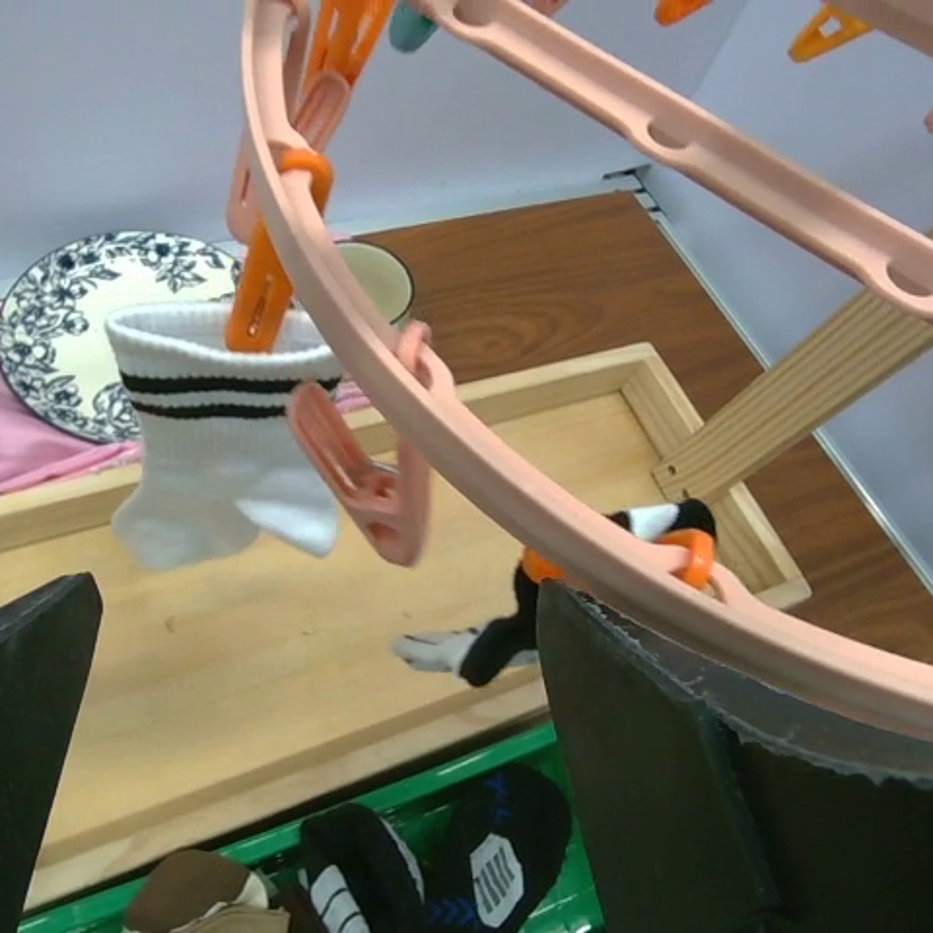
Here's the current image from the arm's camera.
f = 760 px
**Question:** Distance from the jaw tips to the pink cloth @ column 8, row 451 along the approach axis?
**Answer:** 275 millimeters.

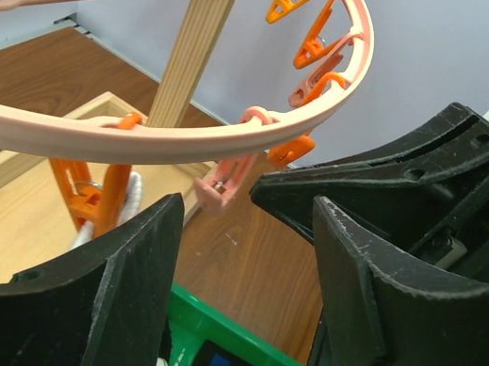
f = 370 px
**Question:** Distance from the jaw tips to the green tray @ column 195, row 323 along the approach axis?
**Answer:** 51 millimeters.

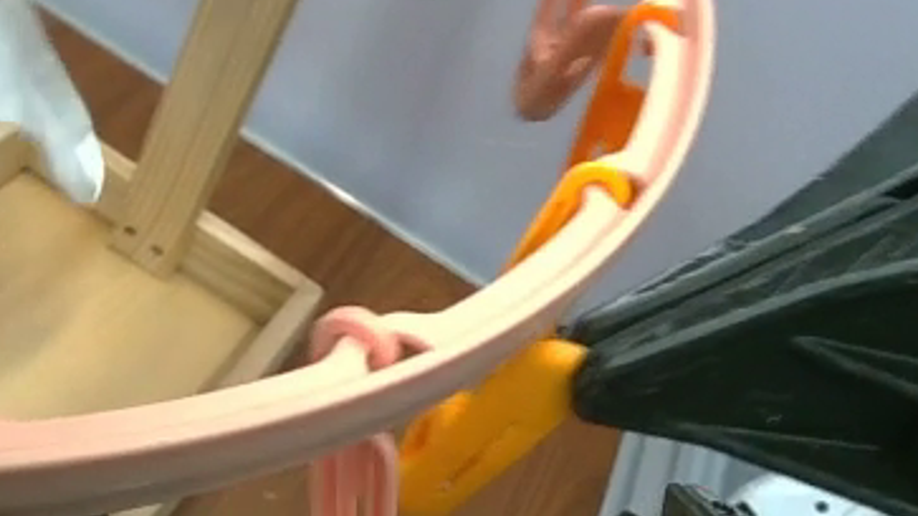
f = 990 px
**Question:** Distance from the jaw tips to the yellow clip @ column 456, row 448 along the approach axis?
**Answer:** 24 millimeters.

